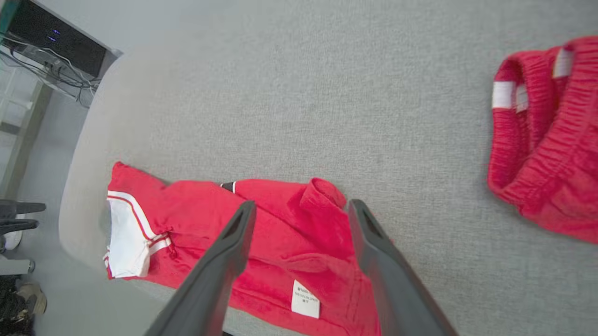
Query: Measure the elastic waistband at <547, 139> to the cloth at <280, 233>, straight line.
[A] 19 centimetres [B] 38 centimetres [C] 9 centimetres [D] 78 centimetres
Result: A
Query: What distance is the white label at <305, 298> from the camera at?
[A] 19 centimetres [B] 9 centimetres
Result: A
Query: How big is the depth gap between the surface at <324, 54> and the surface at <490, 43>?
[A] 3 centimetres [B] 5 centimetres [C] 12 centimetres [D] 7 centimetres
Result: D
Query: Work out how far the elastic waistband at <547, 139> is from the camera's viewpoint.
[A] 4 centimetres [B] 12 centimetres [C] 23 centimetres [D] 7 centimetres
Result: B
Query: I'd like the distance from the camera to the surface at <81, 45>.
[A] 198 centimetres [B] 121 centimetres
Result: B
